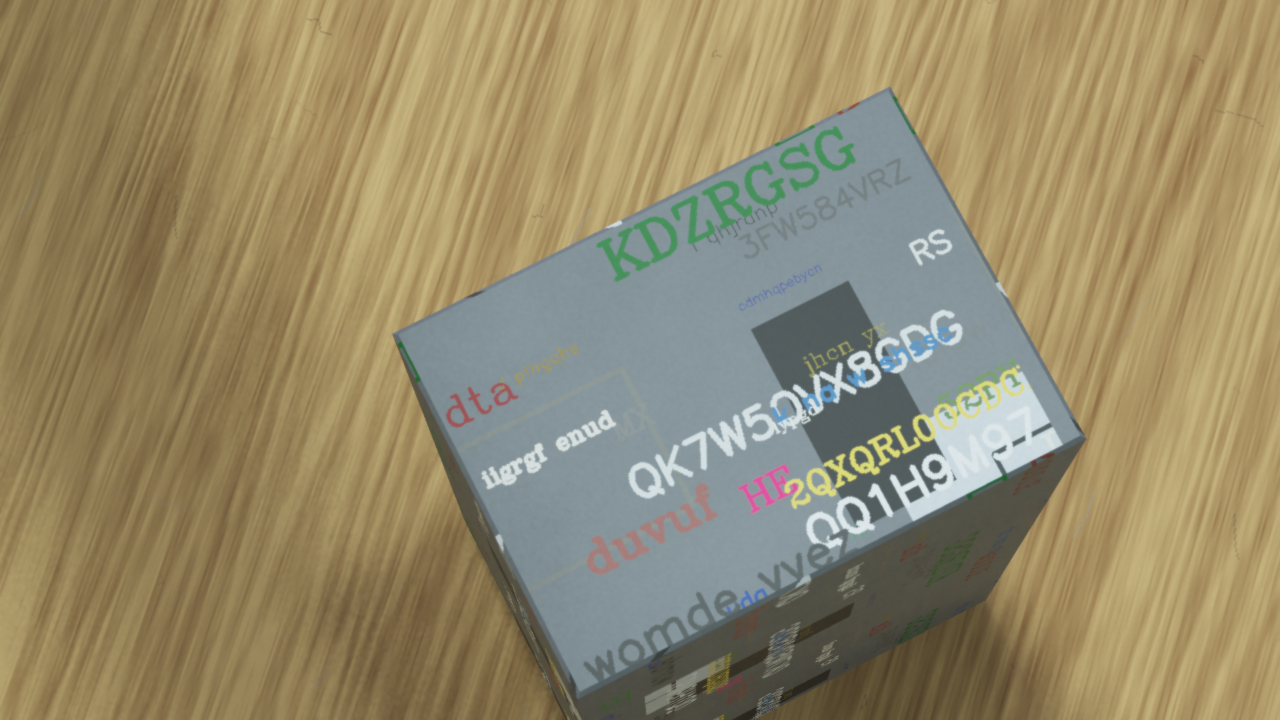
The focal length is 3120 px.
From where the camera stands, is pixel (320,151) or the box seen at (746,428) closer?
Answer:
the box seen at (746,428)
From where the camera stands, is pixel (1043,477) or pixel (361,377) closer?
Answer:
pixel (1043,477)
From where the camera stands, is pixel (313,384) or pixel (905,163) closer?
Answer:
pixel (905,163)
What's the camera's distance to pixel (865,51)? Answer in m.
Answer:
roughly 0.689 m
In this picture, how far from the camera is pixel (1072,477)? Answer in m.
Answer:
roughly 0.667 m
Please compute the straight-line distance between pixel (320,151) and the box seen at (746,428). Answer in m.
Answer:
roughly 0.216 m
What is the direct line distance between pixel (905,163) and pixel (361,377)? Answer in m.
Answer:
roughly 0.201 m
